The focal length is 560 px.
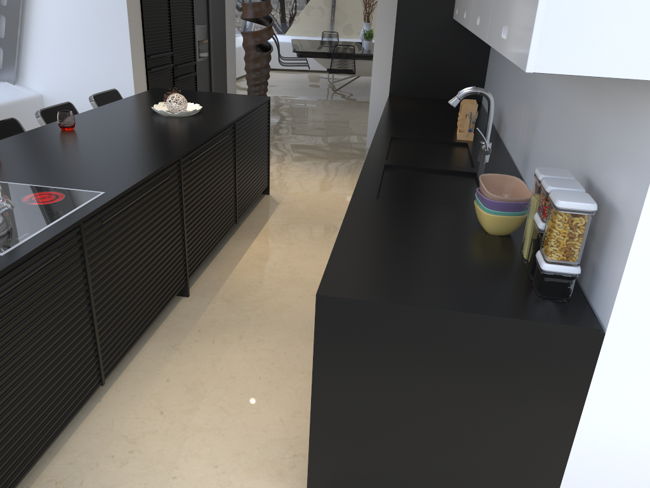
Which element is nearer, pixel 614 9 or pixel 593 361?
pixel 614 9

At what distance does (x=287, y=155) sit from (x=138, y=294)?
12.5 ft

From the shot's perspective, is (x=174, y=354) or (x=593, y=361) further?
(x=174, y=354)

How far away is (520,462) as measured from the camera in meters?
1.78

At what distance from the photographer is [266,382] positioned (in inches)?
103

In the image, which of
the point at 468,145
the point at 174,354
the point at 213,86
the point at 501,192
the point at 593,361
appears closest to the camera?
the point at 593,361

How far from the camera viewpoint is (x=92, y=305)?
225cm

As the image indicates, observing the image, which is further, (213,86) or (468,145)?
(213,86)

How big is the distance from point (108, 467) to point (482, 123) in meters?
3.25

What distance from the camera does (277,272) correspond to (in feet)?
12.0

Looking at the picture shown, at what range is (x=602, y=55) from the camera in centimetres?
129

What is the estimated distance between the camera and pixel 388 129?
375cm

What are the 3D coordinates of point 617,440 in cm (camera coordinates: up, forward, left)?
(-60, 173, -90)

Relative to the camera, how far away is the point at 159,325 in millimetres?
3014

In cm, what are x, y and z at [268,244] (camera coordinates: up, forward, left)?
(-1, 403, 40)

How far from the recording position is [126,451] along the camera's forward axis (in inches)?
86.5

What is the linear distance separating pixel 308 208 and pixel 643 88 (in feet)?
11.2

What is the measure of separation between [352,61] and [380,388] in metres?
8.78

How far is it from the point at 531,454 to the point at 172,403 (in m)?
1.49

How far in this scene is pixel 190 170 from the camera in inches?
123

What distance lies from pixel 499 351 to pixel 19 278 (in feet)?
4.93

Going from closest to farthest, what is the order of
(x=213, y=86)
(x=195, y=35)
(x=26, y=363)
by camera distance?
(x=26, y=363) → (x=195, y=35) → (x=213, y=86)

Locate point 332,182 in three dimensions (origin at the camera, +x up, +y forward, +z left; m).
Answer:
(0.59, 5.42, -0.07)
